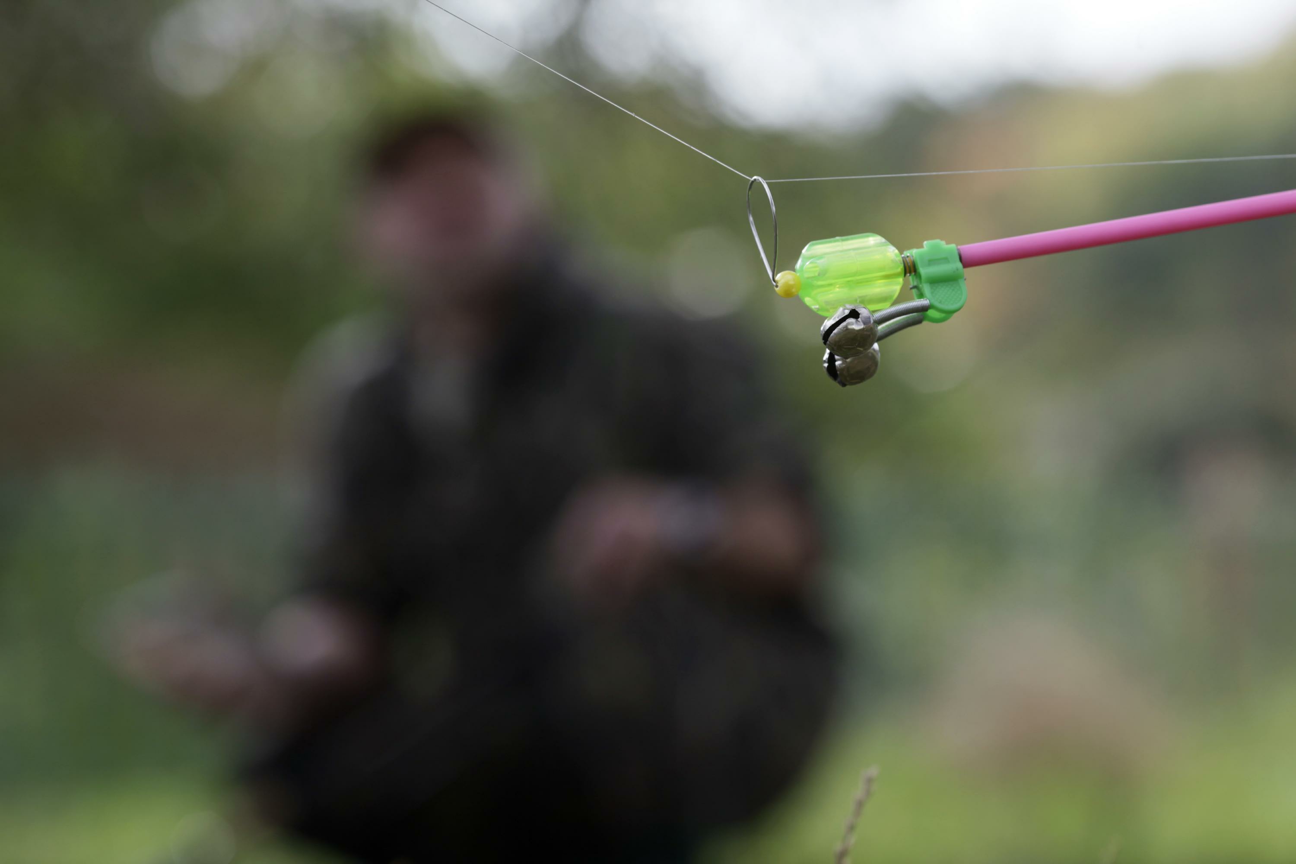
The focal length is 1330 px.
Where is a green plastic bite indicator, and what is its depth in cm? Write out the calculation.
Pixel: (875, 276)
Edge pixels: (779, 274), (963, 279)
Apparent size = √((963 − 779)² + (279 − 274)²) = 184 px
Real size ≈ 4.3 cm
Distance = focal length × real size ÷ apparent size = 1330 × 4.3 ÷ 184 = 31.1 cm
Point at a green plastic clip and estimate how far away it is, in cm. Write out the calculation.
Pixel: (938, 279)
Edge pixels: (929, 240), (946, 320)
Apparent size = √((946 − 929)² + (320 − 240)²) = 82 px
Real size ≈ 1.9 cm
Distance = focal length × real size ÷ apparent size = 1330 × 1.9 ÷ 82 = 30.8 cm
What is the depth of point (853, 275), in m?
0.313
